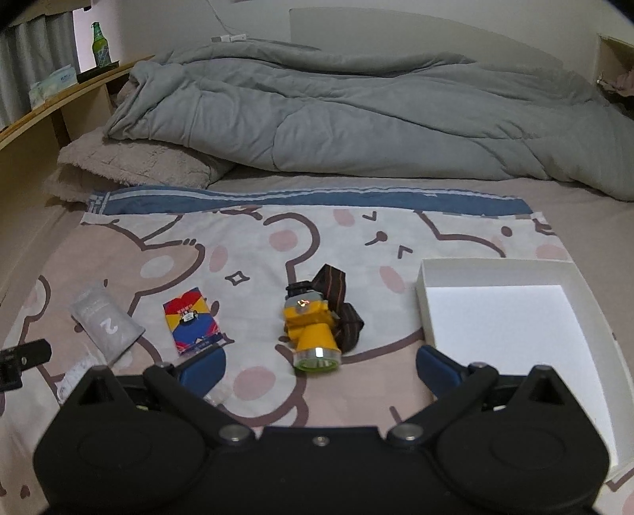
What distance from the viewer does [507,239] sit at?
0.448 meters

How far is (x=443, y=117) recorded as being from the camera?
22.52 inches

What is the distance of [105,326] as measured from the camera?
0.322 metres

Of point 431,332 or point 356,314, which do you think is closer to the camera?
point 431,332

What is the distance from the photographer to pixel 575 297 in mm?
329

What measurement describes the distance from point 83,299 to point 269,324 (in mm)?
307

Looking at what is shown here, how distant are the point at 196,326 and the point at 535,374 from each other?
0.354 m

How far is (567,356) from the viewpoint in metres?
0.285

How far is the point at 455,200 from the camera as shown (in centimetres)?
52.5

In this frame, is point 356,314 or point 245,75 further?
point 245,75

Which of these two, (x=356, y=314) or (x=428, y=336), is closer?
(x=428, y=336)

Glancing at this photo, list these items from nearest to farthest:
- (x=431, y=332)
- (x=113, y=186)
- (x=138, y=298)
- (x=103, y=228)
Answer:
(x=431, y=332), (x=138, y=298), (x=103, y=228), (x=113, y=186)

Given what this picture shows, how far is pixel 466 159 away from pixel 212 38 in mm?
899

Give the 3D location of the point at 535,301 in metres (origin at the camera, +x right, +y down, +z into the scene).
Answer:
(0.310, 0.039, 0.352)

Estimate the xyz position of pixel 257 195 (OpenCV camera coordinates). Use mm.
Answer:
(-134, -160, 571)

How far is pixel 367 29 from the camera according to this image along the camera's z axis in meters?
0.763

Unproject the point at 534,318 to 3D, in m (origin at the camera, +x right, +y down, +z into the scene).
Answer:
(0.295, 0.061, 0.334)

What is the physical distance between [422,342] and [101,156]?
2.327 feet

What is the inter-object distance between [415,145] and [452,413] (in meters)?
0.628

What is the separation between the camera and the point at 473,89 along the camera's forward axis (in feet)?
2.069

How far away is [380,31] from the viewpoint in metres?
0.763

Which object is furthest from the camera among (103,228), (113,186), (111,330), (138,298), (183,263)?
(113,186)

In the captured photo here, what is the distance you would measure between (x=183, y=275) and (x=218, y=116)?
355 millimetres
